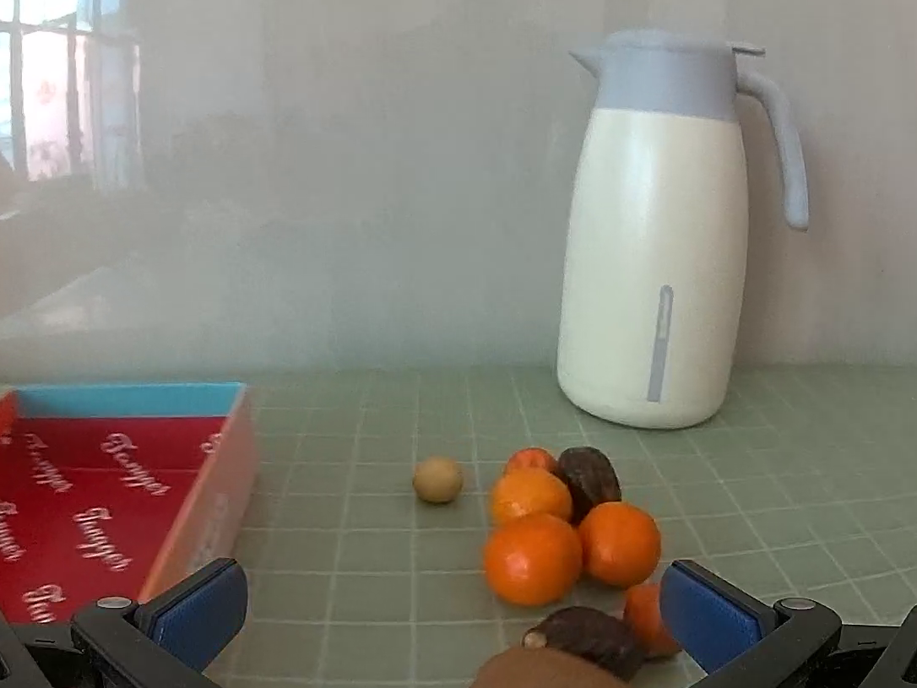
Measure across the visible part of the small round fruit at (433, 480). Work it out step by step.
Physical span ≈ 2.8 cm
Edges: (412, 480), (464, 480)
Span in pixels = 464 - 412 = 52 px
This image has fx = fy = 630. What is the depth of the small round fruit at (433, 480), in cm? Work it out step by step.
Distance = focal length × physical span / span in pixels = 630 × 2.8 / 52 = 33.9 cm
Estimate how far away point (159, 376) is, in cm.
52.7
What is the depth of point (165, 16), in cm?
40.2
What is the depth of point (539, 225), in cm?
48.6
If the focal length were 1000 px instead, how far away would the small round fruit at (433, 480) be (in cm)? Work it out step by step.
Distance = focal length × physical span / span in pixels = 1000 × 2.8 / 52 = 53.8 cm
